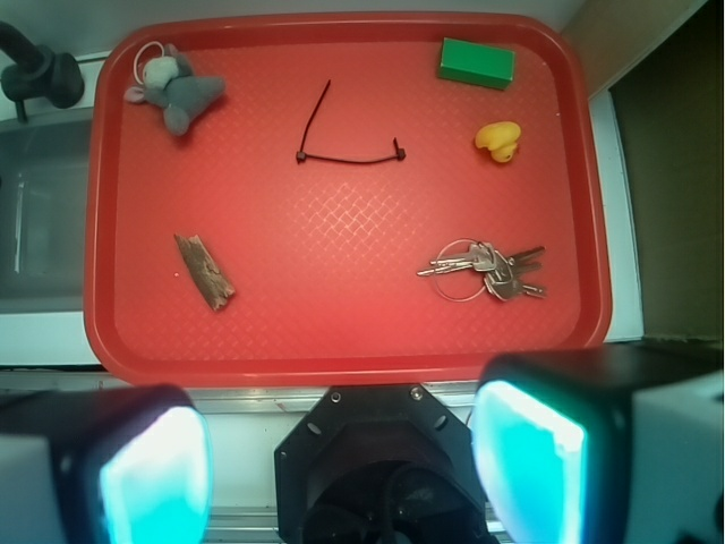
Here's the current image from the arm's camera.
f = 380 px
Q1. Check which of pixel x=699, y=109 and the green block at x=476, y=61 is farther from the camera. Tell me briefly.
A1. The green block at x=476, y=61, I'd say.

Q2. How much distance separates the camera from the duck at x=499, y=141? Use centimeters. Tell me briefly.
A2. About 29.1 centimetres from the camera.

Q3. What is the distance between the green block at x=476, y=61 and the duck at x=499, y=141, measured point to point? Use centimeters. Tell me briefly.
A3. Roughly 7.5 centimetres in a straight line.

